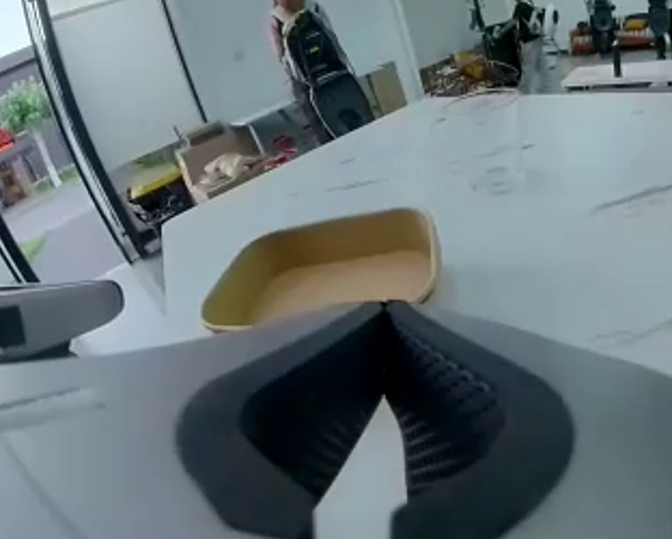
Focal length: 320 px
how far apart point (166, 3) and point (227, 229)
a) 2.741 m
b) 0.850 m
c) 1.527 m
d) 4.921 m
a
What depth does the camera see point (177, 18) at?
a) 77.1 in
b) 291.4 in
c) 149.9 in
a
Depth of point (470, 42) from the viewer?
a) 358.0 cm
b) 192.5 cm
a
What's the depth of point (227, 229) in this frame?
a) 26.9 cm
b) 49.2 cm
b
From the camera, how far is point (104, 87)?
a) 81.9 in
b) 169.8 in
a
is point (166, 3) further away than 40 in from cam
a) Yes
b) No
a
